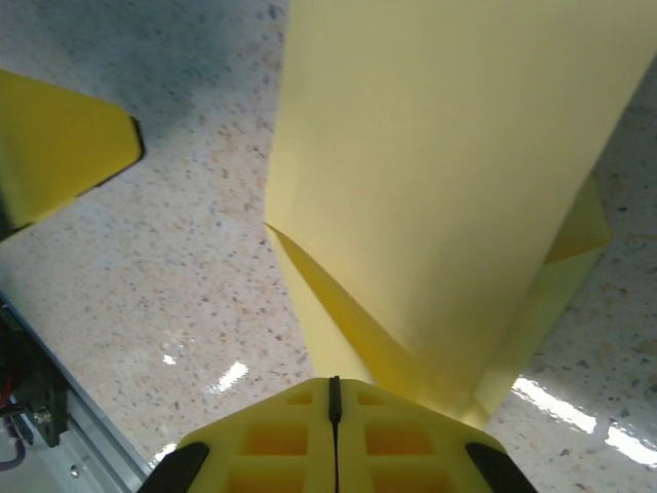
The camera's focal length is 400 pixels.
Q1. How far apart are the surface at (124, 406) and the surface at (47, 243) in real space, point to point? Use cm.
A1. 12.8 cm

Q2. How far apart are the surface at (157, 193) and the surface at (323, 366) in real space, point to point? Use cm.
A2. 11.6 cm

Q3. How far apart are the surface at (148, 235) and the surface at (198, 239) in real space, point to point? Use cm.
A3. 4.1 cm

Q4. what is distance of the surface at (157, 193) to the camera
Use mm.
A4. 192 mm

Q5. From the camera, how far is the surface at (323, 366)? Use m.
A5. 0.145 m

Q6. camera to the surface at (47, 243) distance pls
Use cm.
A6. 28.3 cm

